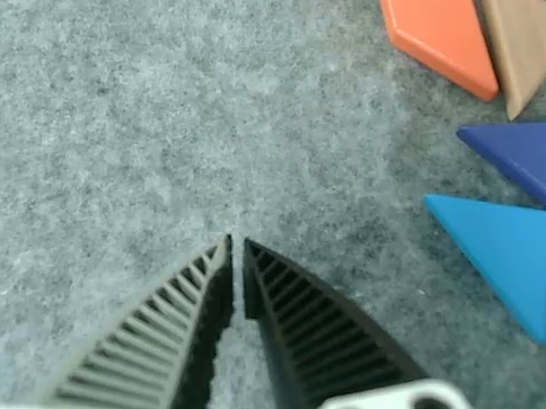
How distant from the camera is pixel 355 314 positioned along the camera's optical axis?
0.10 metres

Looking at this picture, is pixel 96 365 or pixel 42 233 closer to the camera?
pixel 96 365

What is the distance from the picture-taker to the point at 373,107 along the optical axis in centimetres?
15.0

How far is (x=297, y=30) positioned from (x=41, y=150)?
0.09 meters

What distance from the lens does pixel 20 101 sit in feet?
0.57

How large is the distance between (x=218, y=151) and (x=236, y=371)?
64 mm

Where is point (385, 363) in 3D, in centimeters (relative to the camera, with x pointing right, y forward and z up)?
(1.9, 8.7, -2.7)

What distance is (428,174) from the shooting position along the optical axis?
0.472 ft

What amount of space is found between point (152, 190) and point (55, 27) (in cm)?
7.2

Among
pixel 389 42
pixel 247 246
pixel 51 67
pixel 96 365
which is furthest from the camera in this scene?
pixel 51 67

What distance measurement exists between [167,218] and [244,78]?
0.05 m

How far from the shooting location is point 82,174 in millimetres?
165

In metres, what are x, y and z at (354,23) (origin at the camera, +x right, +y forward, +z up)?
(0.026, 0.157, 0.057)

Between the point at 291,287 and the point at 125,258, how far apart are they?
0.07m

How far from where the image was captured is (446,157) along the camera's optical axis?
14.4 cm

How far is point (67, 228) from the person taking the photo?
0.16 m

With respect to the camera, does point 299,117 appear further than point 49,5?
No

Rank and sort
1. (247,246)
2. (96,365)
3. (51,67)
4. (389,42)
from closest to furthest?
(96,365) → (247,246) → (389,42) → (51,67)

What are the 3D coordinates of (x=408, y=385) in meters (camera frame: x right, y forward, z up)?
(0.021, 0.078, -0.027)

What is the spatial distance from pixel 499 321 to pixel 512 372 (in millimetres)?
13

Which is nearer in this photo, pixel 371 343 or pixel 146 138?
pixel 371 343

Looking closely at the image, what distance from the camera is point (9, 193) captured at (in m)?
0.17

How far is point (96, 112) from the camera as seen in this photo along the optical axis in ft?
0.55
